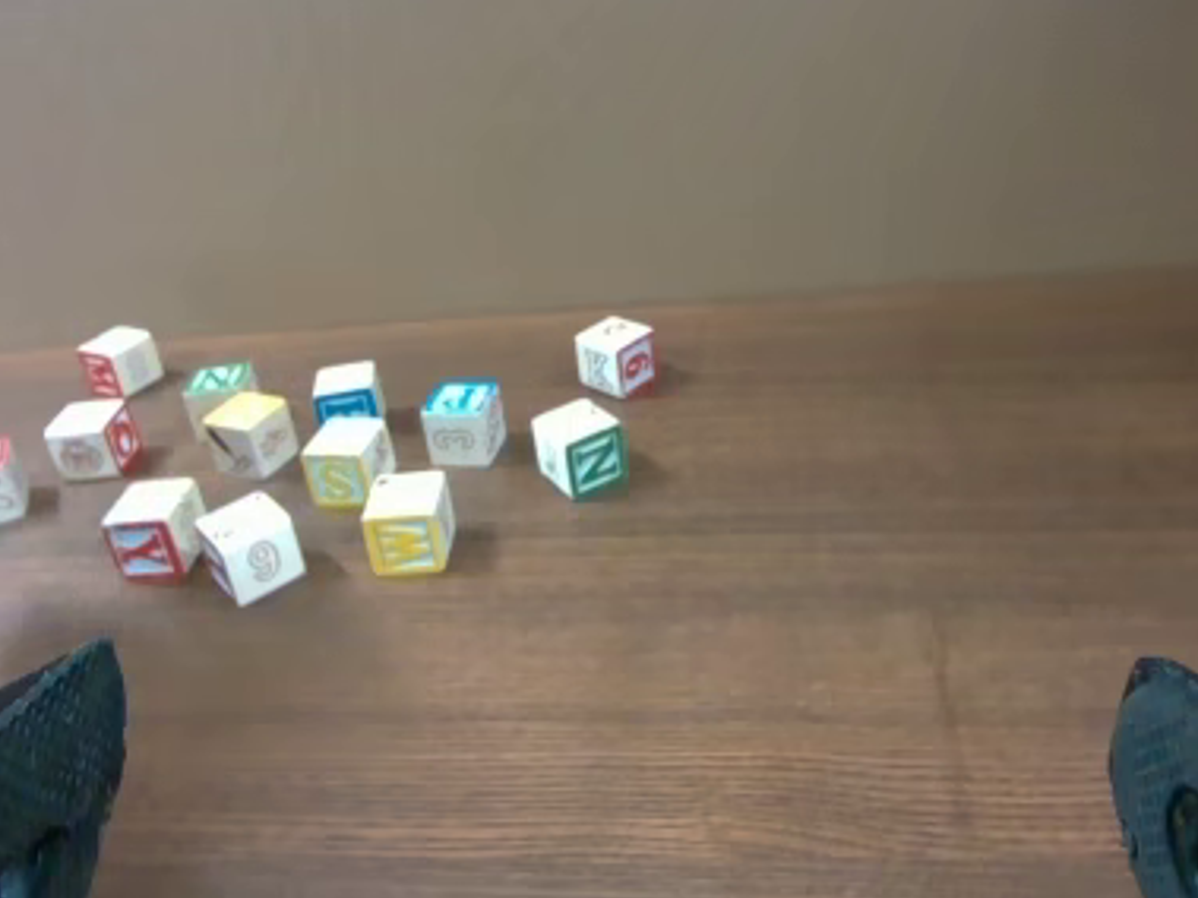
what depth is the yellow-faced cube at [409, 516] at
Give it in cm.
Approx. 40.8 centimeters.
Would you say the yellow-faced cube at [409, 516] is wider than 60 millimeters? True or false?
False.
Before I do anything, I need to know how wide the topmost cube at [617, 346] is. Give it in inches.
Approx. 1.6 inches.
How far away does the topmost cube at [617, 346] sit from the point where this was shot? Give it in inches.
Approx. 20.7 inches.
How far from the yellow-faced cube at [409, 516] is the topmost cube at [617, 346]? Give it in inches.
Approx. 6.2 inches.
